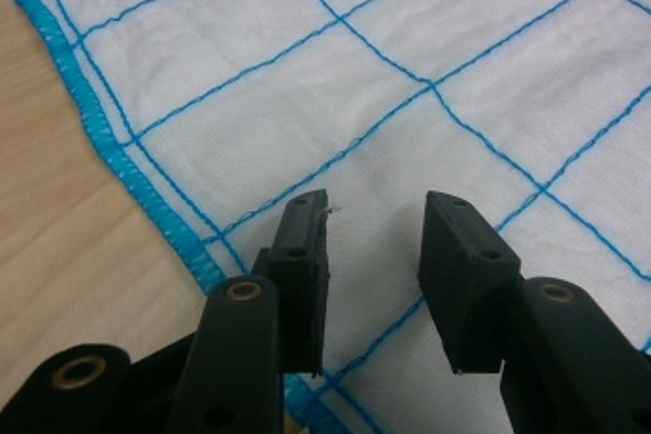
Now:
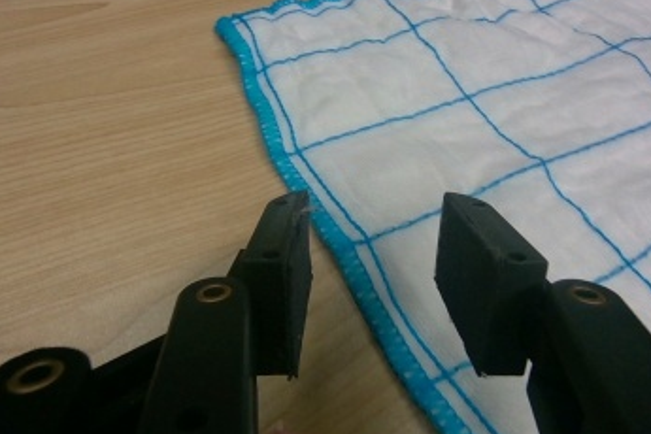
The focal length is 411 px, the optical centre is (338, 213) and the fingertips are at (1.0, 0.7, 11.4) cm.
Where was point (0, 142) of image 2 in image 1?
out of view
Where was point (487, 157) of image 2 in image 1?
[366, 95]
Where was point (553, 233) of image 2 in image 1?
[450, 172]
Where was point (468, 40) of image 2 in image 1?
out of view
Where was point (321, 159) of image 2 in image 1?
[162, 142]
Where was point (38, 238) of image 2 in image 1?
out of view
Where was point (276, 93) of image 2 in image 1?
[98, 69]
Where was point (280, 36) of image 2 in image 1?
out of view
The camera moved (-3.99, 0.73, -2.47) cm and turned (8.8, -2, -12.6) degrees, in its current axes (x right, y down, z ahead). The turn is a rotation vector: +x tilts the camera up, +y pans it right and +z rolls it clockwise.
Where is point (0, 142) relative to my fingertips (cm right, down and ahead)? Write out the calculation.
Match in image 1: out of view, so can't triangulate
Depth by eye ≈ 14.5 cm
Right of the camera = (x − centre x) × depth / focal length = (0 − 338) × 14.5 / 411 = -11.9 cm
Down from the camera = (y − centre y) × depth / focal length = (142 − 213) × 14.5 / 411 = -2.5 cm
Offset = (right, down, depth) − fingertips = (-11.9, -2.5, 14.5) − (1.0, 0.7, 11.4) = (-12.9, -3.2, 3.1) cm
Is that point where the fingertips would close? no
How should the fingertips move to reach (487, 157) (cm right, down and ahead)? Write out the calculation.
Match in image 1: (366, 95)
Lens distortion: small
With the camera's turn undone = (366, 95) rotated by (-8.8, 2, 12.6) degrees = (397, 170)
Disparity in x = 397 − 487 = -90 px
Pixels from centre = 397 − 338 = 59 px
Depth = (focal length × move right − pixels from centre × move ahead) / disparity = (411 × (-3.99) − 59 × (-2.47)) / (-90) = (-1639.89 − (-145.73)) / (-90) = -1494.16 / (-90) = 16.6 cm
Right of the camera = (x − centre x) × depth / focal length = (487 − 338) × 16.6 / 411 = 6.0 cm
Down from the camera = (y − centre y) × depth / focal length = (157 − 213) × 16.6 / 411 = -2.3 cm
Offset = (right, down, depth) − fingertips = (6.0, -2.3, 16.6) − (1.0, 0.7, 11.4) = (5.0, -3.0, 5.2) cm
Is that point where the fingertips would close? no
